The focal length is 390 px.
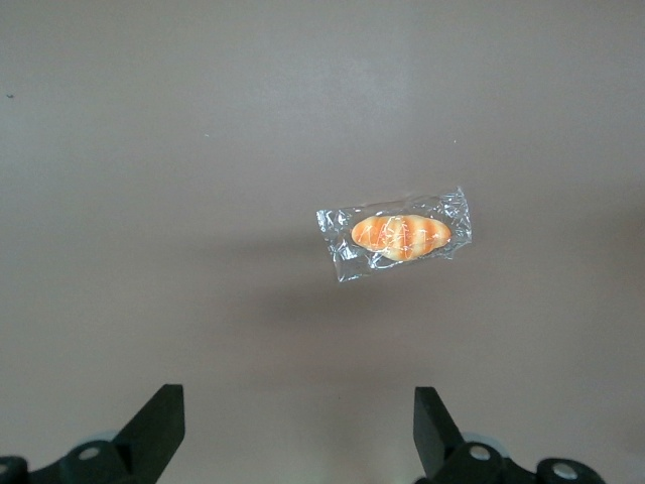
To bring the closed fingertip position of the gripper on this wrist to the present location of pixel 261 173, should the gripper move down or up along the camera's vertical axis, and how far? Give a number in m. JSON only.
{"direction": "up", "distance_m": 0.152}

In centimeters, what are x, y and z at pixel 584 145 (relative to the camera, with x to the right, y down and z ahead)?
(34.9, -13.8, 52.4)

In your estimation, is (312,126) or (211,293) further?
(211,293)

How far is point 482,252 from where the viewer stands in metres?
0.554

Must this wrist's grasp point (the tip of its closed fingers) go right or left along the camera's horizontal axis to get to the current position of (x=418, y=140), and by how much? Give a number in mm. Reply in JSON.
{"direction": "right", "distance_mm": 137}

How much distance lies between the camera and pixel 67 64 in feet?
1.644

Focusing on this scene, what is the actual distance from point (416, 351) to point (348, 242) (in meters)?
0.199

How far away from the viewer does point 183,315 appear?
57.1 centimetres

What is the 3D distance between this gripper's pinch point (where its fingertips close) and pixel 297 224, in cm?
39.1

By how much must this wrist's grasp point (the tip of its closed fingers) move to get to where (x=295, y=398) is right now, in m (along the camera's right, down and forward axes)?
(-0.034, 0.180, 0.437)

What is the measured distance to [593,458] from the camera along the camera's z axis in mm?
631

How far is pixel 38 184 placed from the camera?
0.533 metres

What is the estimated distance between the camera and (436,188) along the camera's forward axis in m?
0.535

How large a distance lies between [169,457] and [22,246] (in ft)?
1.850

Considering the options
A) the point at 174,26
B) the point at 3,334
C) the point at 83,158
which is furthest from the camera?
the point at 3,334

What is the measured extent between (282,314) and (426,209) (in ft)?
0.829

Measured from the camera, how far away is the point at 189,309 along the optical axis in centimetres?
56.9

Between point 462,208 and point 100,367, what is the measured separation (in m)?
0.581

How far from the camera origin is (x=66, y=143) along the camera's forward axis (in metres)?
0.522

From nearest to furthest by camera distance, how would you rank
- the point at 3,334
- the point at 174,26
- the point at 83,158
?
the point at 174,26 < the point at 83,158 < the point at 3,334

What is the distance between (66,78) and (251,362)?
461mm

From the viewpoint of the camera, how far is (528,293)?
22.39 inches

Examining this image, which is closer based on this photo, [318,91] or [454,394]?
[318,91]

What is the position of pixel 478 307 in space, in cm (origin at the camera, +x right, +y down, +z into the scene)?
(22.4, 8.7, 57.2)

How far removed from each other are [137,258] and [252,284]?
16.7cm

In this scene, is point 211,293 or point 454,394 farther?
point 454,394

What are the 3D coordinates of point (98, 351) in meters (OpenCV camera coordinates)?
(-0.341, 0.156, 0.582)
